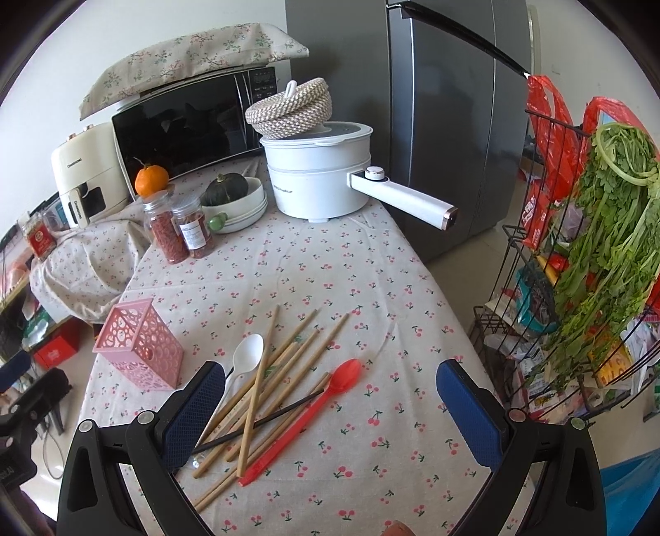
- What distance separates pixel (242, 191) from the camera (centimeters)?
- 49.1 cm.
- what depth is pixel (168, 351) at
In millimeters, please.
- 266 mm.
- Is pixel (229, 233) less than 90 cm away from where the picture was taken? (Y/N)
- Y.
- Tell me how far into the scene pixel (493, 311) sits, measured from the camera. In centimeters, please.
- 37.5 cm.
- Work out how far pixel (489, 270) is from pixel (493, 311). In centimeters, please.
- 54.5 cm.
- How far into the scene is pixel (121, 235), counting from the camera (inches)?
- 19.6 in.
